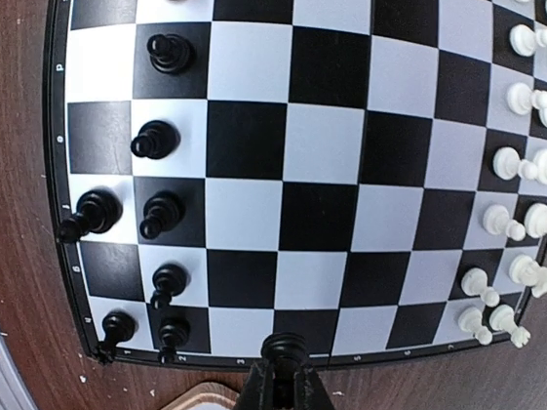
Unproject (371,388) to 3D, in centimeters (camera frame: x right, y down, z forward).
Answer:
(6.8, 12.8, 20.0)

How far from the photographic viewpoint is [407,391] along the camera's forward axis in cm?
20.5

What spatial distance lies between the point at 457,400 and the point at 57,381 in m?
0.321

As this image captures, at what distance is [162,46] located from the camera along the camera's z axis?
3.81 inches

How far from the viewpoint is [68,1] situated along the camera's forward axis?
0.105 metres

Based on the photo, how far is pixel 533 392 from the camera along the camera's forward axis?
236mm

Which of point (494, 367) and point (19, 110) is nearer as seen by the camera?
point (19, 110)

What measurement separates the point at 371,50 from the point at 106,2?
0.367ft

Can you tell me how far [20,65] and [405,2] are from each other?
0.186 meters

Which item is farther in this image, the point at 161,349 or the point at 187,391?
the point at 187,391

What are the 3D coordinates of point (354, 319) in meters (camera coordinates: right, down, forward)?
(0.041, 0.059, 0.159)

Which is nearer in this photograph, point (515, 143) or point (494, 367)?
point (515, 143)

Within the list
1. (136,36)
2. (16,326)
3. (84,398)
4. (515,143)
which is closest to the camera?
(136,36)

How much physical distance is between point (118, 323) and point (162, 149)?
9.0 cm

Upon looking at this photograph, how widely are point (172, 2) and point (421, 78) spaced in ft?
0.354

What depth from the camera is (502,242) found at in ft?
0.499

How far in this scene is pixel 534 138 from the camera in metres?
0.135

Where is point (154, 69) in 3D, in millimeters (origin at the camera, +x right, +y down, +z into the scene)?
(-47, -53, 118)

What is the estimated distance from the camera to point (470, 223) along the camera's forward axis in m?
0.147

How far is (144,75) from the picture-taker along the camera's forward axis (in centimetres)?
11.8

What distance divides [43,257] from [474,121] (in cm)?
23.7

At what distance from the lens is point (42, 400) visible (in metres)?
0.195

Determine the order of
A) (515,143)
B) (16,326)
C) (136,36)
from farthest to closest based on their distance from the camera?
(16,326)
(515,143)
(136,36)
